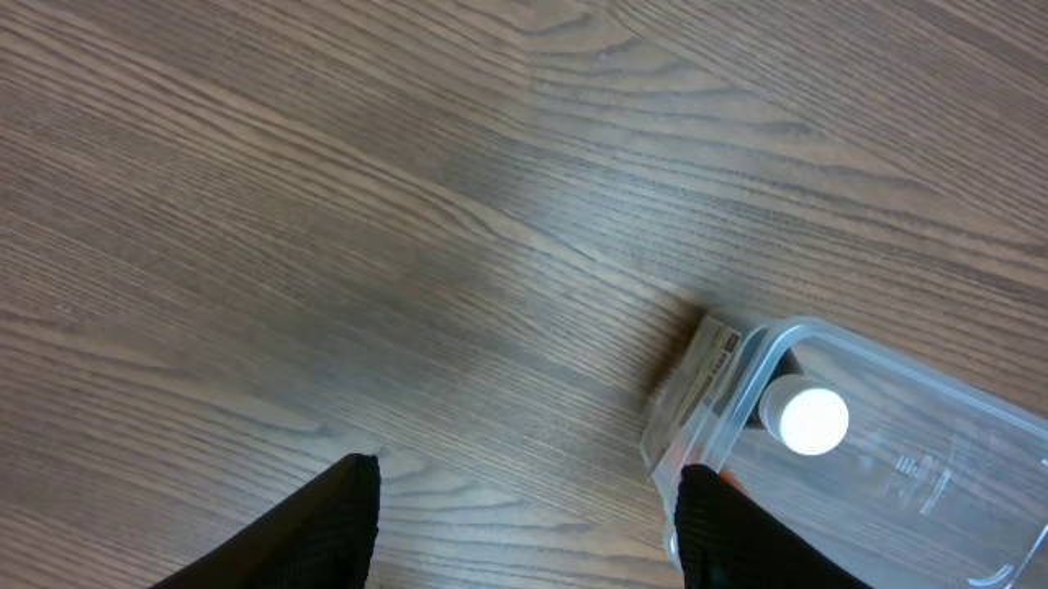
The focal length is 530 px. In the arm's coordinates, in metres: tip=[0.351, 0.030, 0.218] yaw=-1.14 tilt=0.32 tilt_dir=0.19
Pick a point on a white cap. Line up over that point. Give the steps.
White cap: pixel (803, 409)
Going straight down, the gripper lands at: (495, 298)
Error right in the image ≈ 0.124 m
Error up in the image ≈ -0.029 m
Image right, in the arm's axes = (cos(yaw), sin(yaw)) = (cos(-1.14), sin(-1.14)) = (0.418, -0.909)
Image up, in the arm's axes = (-sin(yaw), cos(yaw)) = (0.909, 0.418)
Move = error right · image right + error up · image up = 0.124 · (0.418, -0.909) + (-0.029) · (0.909, 0.418) = (0.025, -0.125) m
Goal = tip + move = (0.351, 0.030) + (0.025, -0.125) = (0.376, -0.095) m
Distance to move = √(0.025² + (-0.125)²) = 0.127 m
Lined up before moving (within 0.02 m)? 0.127 ≥ 0.02, so no
